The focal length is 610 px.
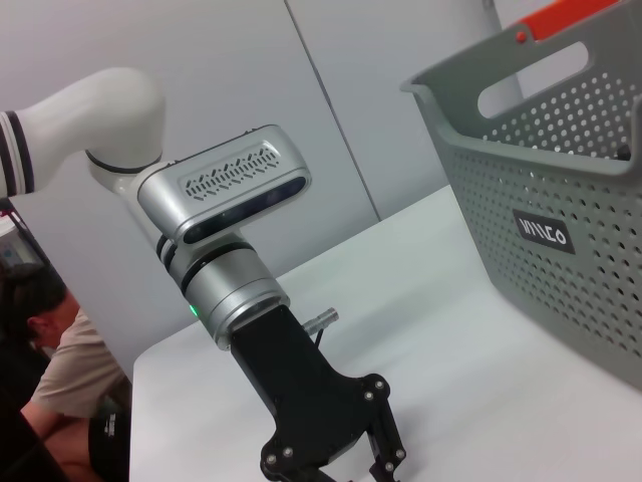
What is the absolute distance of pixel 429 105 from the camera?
1.424ft

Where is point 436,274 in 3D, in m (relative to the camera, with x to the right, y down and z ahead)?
(0.112, 0.033, 0.617)

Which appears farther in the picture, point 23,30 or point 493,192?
point 23,30

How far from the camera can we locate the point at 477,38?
2.713 feet

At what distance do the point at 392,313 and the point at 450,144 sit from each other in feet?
0.71

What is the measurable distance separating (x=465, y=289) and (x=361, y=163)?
313 millimetres

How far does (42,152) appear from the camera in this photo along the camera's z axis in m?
0.40

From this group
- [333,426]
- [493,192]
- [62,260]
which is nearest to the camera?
[333,426]

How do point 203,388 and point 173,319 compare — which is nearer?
point 203,388

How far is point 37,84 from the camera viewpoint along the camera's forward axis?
0.69m

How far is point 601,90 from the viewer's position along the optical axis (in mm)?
552

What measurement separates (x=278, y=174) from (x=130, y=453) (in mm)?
330

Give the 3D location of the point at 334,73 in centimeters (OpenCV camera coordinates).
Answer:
(1.0, -21.8, 78.7)

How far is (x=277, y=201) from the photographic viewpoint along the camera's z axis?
39.3 centimetres

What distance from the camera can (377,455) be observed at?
382mm

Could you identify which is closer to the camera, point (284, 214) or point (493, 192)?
point (493, 192)

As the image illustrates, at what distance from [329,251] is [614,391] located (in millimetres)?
456

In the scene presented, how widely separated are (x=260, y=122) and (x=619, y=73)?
41.4 centimetres

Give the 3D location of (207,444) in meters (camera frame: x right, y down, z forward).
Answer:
(-0.102, 0.173, 0.523)

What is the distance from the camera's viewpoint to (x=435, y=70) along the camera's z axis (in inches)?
19.75

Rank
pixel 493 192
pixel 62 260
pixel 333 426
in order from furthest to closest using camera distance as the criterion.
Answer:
pixel 62 260, pixel 493 192, pixel 333 426

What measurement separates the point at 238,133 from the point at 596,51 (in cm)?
41.9

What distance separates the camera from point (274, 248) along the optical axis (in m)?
0.82
